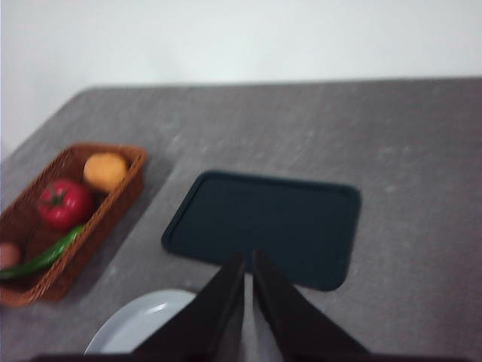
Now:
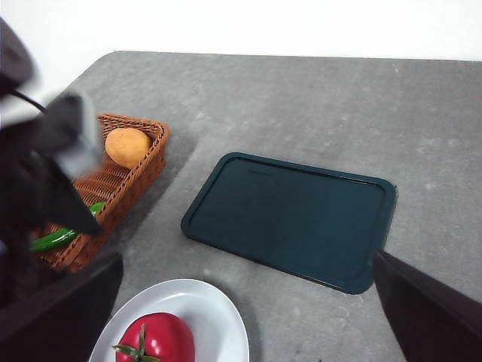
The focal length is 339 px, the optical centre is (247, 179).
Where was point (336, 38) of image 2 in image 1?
[298, 64]
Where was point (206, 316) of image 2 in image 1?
hidden
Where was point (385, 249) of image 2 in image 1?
[354, 247]
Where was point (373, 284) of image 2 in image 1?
[345, 281]
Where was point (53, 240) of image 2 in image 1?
[35, 265]
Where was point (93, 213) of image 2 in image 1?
[73, 236]
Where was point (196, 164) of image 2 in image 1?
[173, 185]
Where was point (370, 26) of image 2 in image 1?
[328, 52]
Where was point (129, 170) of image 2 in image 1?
[108, 193]
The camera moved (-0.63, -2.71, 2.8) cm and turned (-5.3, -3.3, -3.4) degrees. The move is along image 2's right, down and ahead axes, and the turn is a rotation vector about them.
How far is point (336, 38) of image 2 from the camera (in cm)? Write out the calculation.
In image 1: (298, 64)
Lens distortion: small
With the camera's turn undone = (298, 64) rotated by (5.3, 3.3, 3.4) degrees = (328, 30)
Shift in x = 328 − 336 = -8 px, too small to triangulate
Estimated depth ≈ 65.0 cm
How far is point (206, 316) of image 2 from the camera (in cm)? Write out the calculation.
In image 1: hidden, so can't triangulate
Estimated depth ≈ 39.8 cm
